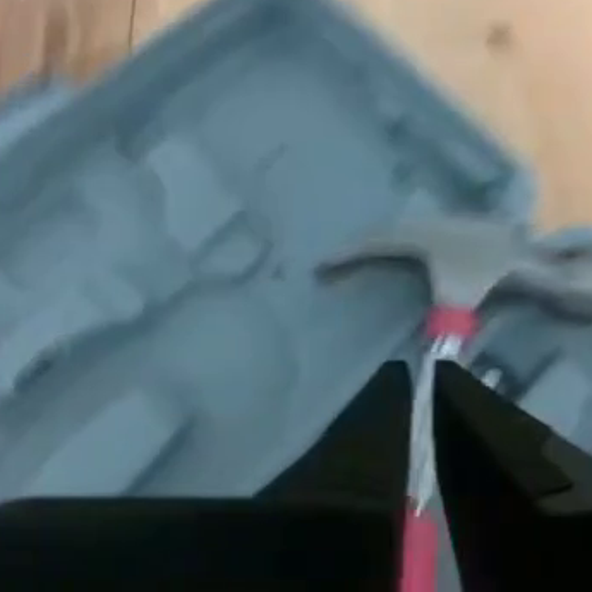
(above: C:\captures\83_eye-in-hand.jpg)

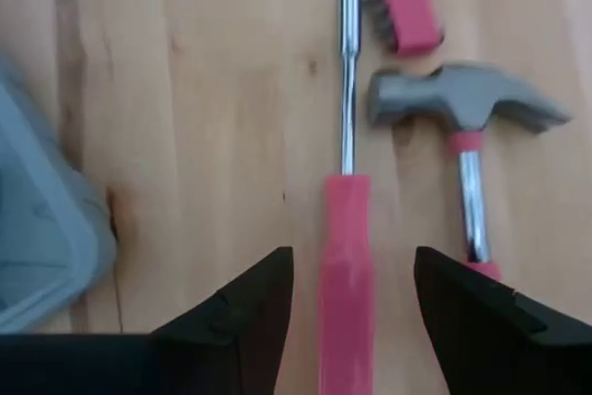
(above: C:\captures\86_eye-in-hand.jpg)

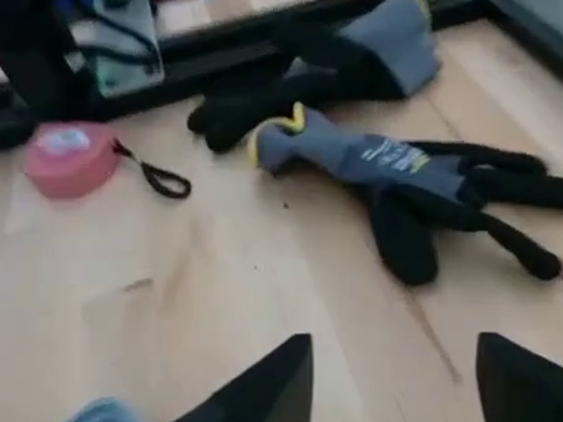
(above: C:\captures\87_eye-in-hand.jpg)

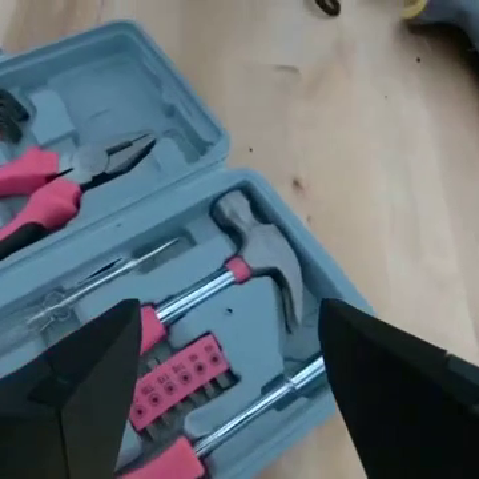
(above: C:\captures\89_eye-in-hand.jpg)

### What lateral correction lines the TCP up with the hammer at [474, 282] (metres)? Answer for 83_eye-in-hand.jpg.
right by 0.02

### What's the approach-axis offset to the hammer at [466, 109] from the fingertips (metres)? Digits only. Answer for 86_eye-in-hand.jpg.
0.04

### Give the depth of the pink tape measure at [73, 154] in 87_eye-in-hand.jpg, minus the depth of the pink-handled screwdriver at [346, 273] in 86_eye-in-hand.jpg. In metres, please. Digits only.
0.21

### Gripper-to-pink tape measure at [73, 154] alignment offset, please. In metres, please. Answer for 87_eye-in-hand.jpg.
left by 0.21 / up by 0.01

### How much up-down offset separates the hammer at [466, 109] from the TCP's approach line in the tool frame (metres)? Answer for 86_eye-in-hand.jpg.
up by 0.04

